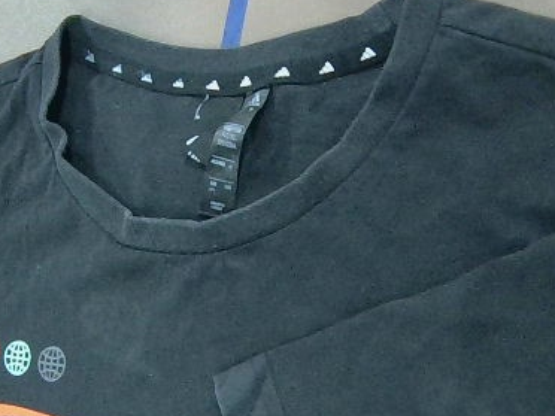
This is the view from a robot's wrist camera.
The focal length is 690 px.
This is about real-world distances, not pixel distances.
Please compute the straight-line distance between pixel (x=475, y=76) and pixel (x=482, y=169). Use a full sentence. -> The vector from pixel (x=475, y=76) to pixel (x=482, y=169) has a length of 3.7 cm.
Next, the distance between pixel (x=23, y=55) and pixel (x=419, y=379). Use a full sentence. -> The vector from pixel (x=23, y=55) to pixel (x=419, y=379) has a length of 27.9 cm.
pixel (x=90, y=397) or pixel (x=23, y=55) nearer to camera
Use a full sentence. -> Of the two, pixel (x=90, y=397) and pixel (x=23, y=55), the one nearest the camera is pixel (x=90, y=397).
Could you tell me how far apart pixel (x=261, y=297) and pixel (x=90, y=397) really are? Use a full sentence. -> Going straight from pixel (x=261, y=297) to pixel (x=90, y=397) covers 10.0 cm.
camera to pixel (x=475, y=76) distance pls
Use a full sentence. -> In camera coordinates, pixel (x=475, y=76) has a depth of 28.2 cm.
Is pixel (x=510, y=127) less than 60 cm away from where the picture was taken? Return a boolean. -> True
